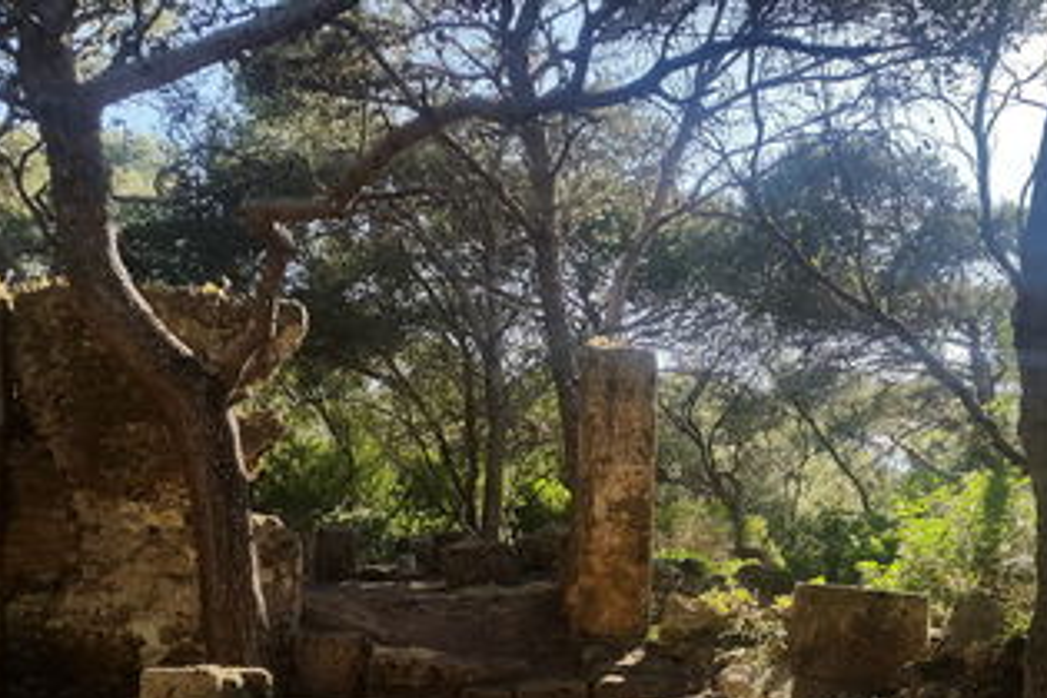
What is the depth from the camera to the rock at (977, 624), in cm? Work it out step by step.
Edges: (972, 590), (972, 648)
True size across the view: about 24.2 cm
Size in pixels = 648 - 590 = 58 px
Focal length: about 1170 px
Distance from the camera = focal length * true size / size in pixels = 1170 * 24.2 / 58 = 488.2 cm
